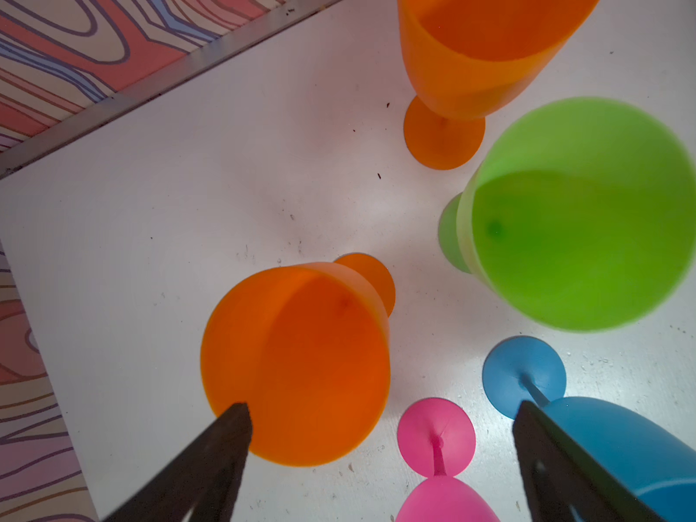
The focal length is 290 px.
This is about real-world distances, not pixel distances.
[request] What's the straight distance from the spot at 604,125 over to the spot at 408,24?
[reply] 3.5 in
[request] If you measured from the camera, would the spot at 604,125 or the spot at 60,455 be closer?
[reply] the spot at 604,125
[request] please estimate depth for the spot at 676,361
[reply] 9.1 in
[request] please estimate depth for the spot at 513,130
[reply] 4.3 in
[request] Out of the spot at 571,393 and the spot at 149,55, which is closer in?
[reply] the spot at 571,393
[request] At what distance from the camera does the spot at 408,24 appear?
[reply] 4.6 in
